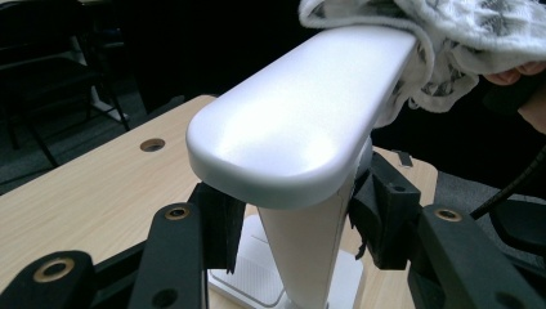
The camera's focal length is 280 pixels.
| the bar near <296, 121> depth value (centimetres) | 7.5 |
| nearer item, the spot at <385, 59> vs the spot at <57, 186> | spot at <385, 59> |
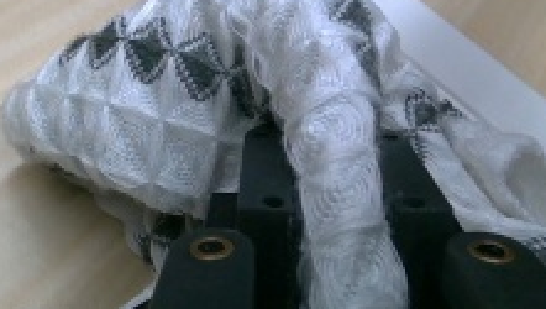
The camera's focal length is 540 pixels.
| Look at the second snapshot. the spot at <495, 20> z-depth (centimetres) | 25.2 |
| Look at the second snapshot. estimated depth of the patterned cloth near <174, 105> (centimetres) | 9.0 |
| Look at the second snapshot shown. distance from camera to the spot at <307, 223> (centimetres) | 7.6 |
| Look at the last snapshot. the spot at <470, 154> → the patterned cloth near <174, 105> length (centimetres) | 5.3 |
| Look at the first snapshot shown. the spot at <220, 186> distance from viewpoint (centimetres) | 6.9 |
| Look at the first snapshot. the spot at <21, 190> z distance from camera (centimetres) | 45.2 |
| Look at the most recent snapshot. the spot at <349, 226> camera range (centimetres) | 7.3 |
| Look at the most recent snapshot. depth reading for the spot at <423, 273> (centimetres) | 7.6 |
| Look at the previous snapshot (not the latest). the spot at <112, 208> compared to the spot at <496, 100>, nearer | spot at <496, 100> |
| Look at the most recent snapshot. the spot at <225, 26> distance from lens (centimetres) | 9.0 |
